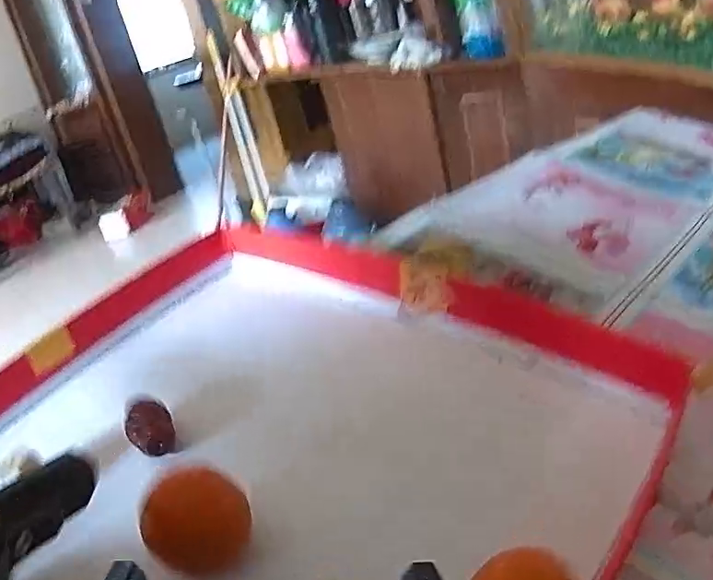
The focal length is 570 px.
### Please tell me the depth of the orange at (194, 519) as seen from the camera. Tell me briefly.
About 146 millimetres from the camera.

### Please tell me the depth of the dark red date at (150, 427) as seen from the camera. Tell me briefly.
About 202 millimetres from the camera.

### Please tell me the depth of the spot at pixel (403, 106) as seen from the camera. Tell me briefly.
About 1474 millimetres from the camera.

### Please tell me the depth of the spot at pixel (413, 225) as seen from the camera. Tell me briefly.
About 356 millimetres from the camera.

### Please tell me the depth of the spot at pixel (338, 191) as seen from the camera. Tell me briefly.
About 1868 millimetres from the camera.

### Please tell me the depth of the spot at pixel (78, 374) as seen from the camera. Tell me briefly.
About 265 millimetres from the camera.

